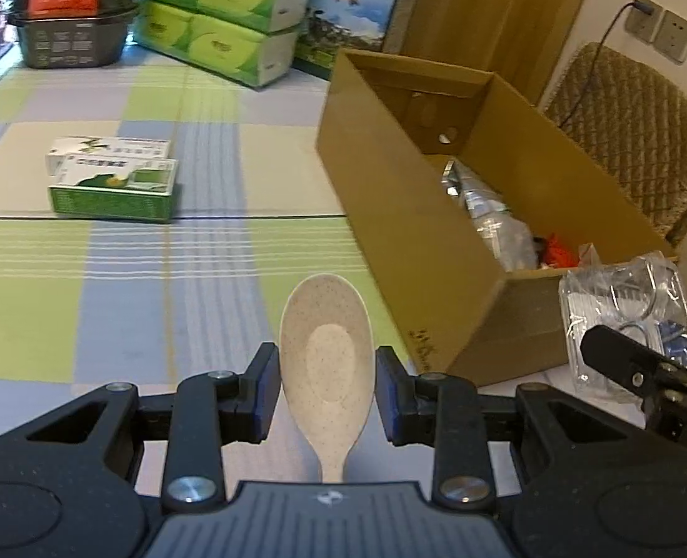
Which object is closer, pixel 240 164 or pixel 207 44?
pixel 240 164

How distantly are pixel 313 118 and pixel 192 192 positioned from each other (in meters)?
0.230

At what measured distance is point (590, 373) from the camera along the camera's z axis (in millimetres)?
185

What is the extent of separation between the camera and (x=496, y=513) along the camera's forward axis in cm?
6.0

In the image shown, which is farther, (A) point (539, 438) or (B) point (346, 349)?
(B) point (346, 349)

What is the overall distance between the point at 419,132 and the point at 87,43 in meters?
0.480

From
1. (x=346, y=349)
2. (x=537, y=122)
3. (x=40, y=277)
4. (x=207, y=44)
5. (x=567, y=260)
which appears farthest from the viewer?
(x=207, y=44)

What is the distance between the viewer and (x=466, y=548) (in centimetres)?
5.1

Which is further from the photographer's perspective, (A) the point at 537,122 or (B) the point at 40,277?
(A) the point at 537,122

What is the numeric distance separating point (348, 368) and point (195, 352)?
0.631ft

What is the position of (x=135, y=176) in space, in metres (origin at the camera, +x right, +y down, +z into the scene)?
(-0.185, -0.089, 0.379)

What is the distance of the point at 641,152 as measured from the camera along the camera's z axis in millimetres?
719

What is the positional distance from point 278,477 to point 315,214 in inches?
10.51

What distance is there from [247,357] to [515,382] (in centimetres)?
21.4

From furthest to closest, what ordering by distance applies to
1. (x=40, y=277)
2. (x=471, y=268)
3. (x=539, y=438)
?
1. (x=40, y=277)
2. (x=471, y=268)
3. (x=539, y=438)

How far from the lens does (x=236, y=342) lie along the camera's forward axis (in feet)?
1.085

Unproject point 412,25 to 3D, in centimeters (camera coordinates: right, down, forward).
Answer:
(13.3, -47.4, 78.1)

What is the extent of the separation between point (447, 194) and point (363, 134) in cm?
14.4

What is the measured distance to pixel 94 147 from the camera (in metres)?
0.399

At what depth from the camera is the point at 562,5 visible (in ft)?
2.719

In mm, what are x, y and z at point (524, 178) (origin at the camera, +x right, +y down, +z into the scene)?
(209, -112, 498)

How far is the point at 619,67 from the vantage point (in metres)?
0.742

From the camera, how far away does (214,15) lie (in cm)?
55.6
